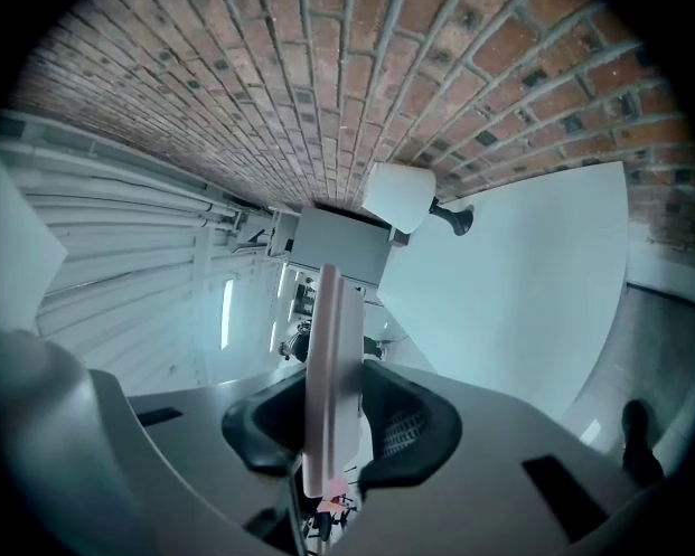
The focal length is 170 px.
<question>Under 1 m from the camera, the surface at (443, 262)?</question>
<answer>yes</answer>
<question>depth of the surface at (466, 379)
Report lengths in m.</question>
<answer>about 0.35 m</answer>
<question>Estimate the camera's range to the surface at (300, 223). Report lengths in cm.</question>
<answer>about 135 cm</answer>
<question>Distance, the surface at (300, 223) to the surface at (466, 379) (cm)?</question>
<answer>about 142 cm</answer>
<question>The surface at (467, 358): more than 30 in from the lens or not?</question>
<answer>no</answer>
